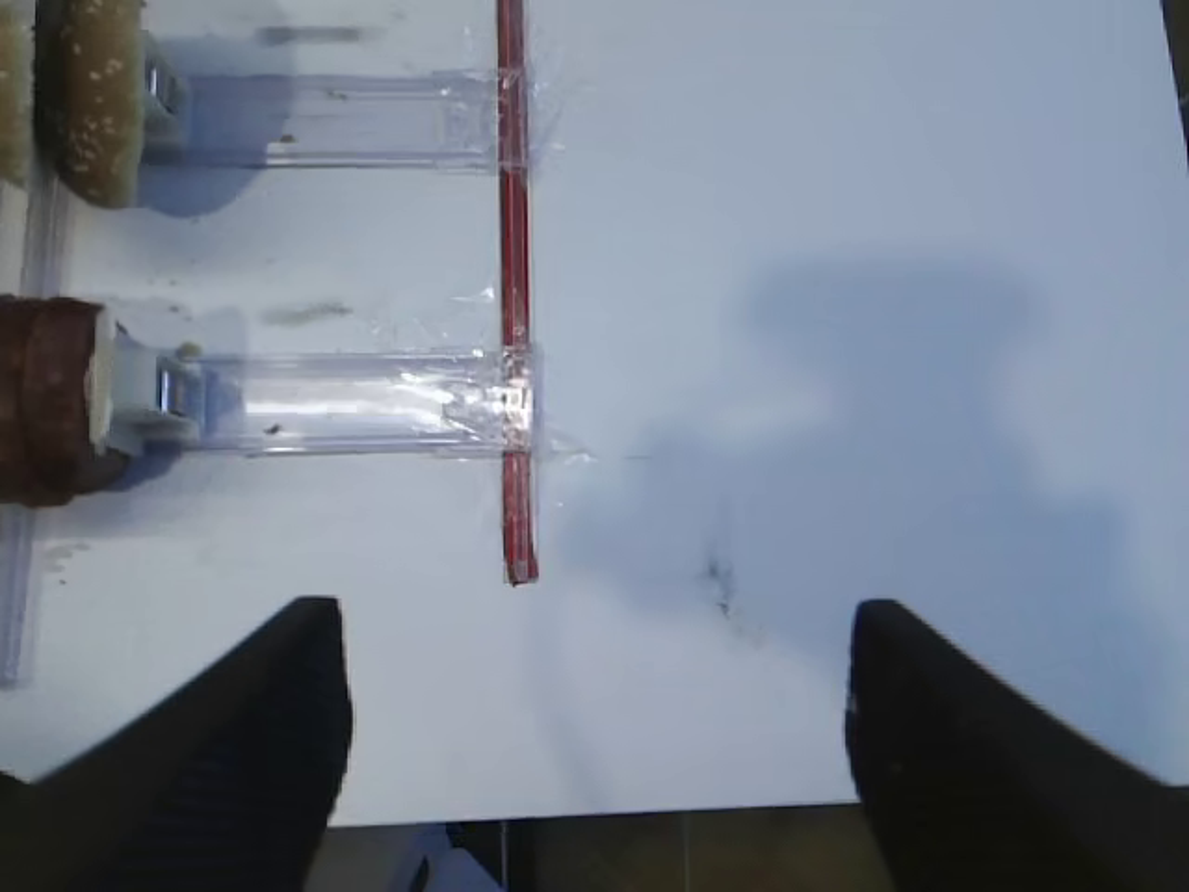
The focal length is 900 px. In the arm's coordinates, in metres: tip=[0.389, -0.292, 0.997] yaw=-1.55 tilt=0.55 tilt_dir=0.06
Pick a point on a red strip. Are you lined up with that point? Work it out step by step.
Red strip: at (517, 484)
Going straight down, the gripper lands at: (605, 609)
Gap right in the image ≈ -0.031 m
Gap up in the image ≈ 0.044 m
Image right, in the arm's axes = (cos(yaw), sin(yaw)) = (cos(-1.55), sin(-1.55)) = (0.021, -1.000)
Image up, in the arm's axes = (-sin(yaw), cos(yaw)) = (1.000, 0.021)
Move = gap right * image right + gap up * image up = -0.031 * (0.021, -1.000) + 0.044 * (1.000, 0.021) = (0.043, 0.032) m
New position = tip + move = (0.389, -0.292) + (0.043, 0.032) = (0.432, -0.260) m
Length of the move = sqrt(0.043^2 + 0.032^2) = 0.054 m
Lined up (within 0.02 m)? 0.054 >= 0.02, so no
